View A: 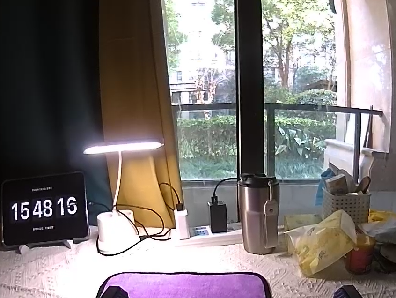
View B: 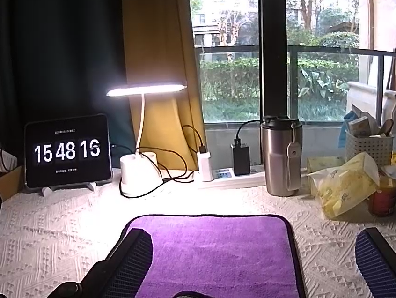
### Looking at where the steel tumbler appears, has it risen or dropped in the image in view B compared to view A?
risen

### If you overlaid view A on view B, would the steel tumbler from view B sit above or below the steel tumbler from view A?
above

